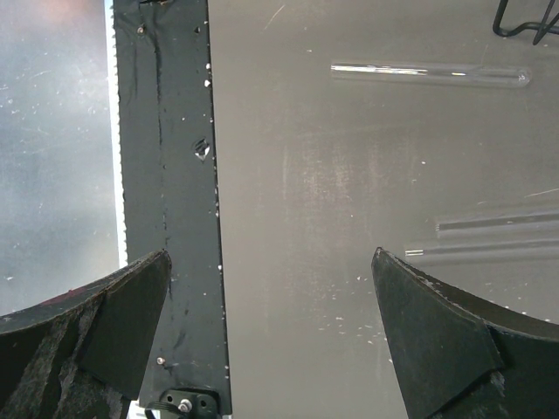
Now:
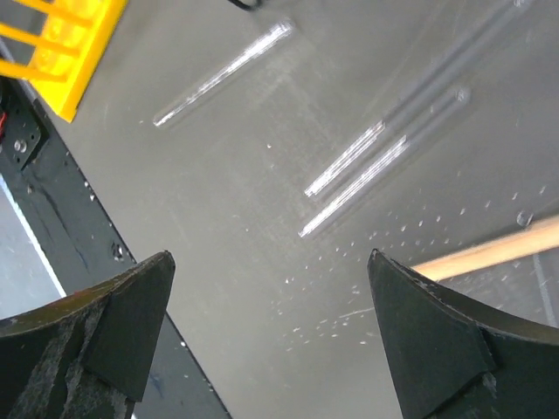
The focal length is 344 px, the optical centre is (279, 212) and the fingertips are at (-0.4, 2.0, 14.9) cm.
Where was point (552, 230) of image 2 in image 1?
out of view
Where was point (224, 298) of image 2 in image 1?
[288, 254]
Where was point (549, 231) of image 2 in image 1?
out of view
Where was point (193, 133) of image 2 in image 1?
[357, 100]
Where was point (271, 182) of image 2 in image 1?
[403, 191]
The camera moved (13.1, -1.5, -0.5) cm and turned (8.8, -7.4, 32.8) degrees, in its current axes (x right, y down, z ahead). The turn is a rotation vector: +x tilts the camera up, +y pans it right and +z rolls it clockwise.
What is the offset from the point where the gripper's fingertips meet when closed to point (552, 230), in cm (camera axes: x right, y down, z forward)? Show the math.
Match in image 1: out of view, so can't triangulate
Depth by eye ≈ 19.3 cm
Right of the camera ≈ 15.6 cm
Down from the camera ≈ 1.0 cm
Offset = (right, down, depth) - fingertips = (15.6, 1.0, 19.3) - (-0.4, 2.0, 14.9) = (16.0, -1.0, 4.4) cm
Between the fingers? no
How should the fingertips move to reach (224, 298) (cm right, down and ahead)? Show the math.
Match in image 1: (288, 254)
Lens distortion: small
Corrected for the turn = (288, 254) rotated by (-8.8, 7.4, -32.8) degrees = (369, 282)
Disparity in x = 369 - 224 = 145 px
Pixels from centre = 369 - 279 = 90 px
Depth = (focal length * move right - pixels from centre * move ahead) / disparity = (344 * 13.1 - 90 * (-0.5)) / 145 = (4506.4 - (-45)) / 145 = 4551.4 / 145 = 31.4 cm
Right of the camera = (x - centre x) * depth / focal length = (224 - 279) * 31.4 / 344 = -5.0 cm
Down from the camera = (y - centre y) * depth / focal length = (298 - 212) * 31.4 / 344 = 7.9 cm
Offset = (right, down, depth) - fingertips = (-5.0, 7.9, 31.4) - (-0.4, 2.0, 14.9) = (-4.6, 5.9, 16.5) cm
Between the fingers? no
